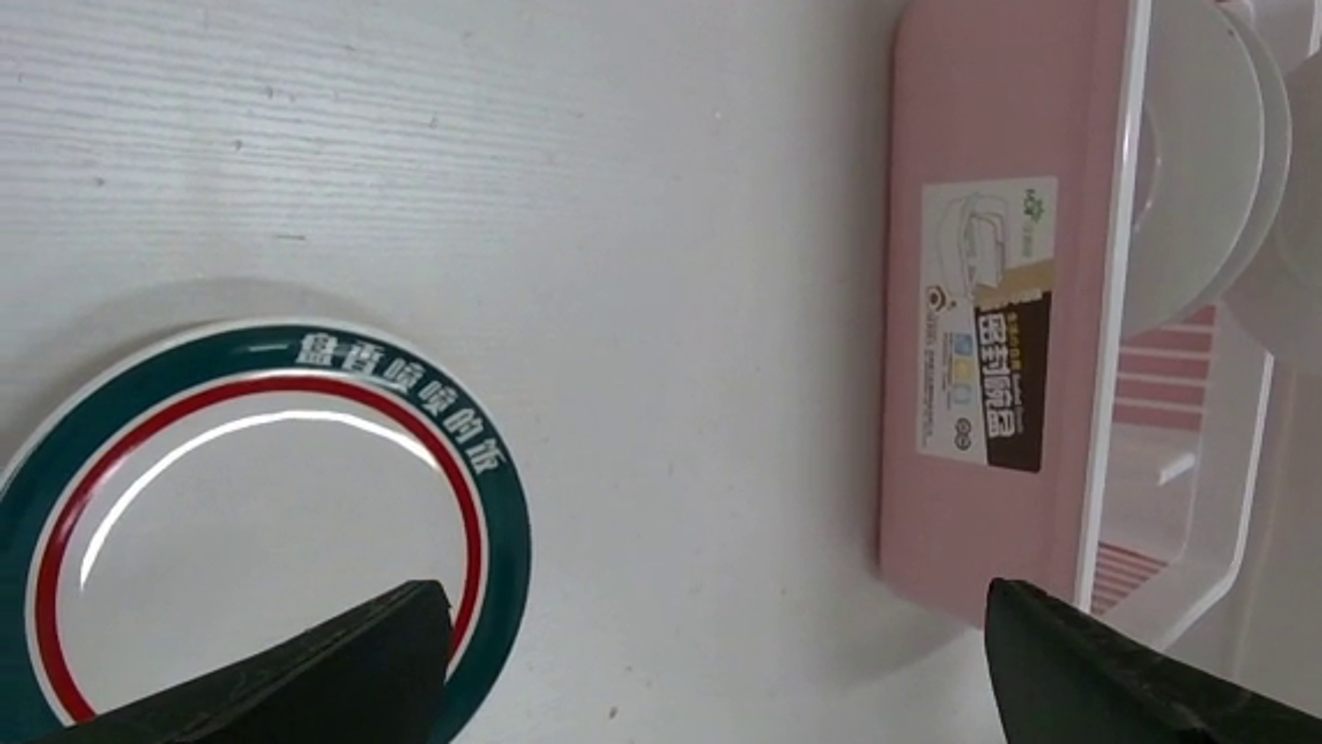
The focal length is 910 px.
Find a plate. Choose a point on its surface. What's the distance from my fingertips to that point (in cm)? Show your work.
Where the fingertips would meet: pixel (710, 599), depth ≈ 14.9 cm
Plate: pixel (1205, 105), depth ≈ 41.3 cm
Ahead = object depth - fingertip depth = 41.3 - 14.9 = 26.4 cm
Right of the fingertips ≈ 21.8 cm
Down from the fingertips ≈ -19.9 cm
Total distance = √(ahead² + right² + down²) = √(26.4² + 21.8² + (-19.9)²) = 39.6 cm
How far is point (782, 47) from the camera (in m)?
0.439
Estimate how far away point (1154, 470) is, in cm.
68.7
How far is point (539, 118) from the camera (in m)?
0.349
